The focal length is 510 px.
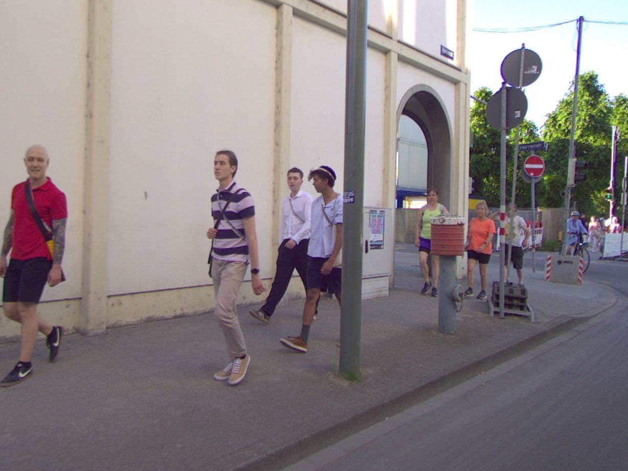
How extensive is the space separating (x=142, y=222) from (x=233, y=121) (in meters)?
1.84

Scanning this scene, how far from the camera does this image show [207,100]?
6.11 m

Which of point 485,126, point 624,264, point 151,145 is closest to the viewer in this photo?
point 151,145

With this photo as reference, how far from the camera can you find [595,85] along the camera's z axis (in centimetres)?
3350

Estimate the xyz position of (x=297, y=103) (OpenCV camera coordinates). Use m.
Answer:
(-0.26, -1.86, 7.37)

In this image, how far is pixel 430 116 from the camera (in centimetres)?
1147

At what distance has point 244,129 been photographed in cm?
660

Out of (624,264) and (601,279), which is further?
(624,264)

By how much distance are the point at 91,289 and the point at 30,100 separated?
1.88 m

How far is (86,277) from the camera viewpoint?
4.96m

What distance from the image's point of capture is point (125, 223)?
17.5 feet

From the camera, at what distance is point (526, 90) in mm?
7709

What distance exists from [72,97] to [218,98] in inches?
75.6

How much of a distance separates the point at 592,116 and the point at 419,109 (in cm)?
2461

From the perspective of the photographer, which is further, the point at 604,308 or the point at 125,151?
the point at 604,308

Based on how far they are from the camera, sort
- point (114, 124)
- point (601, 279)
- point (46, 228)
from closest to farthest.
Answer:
point (46, 228) → point (114, 124) → point (601, 279)

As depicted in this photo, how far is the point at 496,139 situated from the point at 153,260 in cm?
3667

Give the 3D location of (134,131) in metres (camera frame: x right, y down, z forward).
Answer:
(-1.98, -1.10, 5.37)

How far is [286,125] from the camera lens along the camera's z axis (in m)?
7.08

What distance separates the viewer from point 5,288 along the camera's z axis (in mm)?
3969

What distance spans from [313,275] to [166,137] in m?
2.31

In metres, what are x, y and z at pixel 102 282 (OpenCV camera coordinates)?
(-2.19, 0.48, 5.05)

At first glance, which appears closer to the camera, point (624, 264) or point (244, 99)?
point (244, 99)
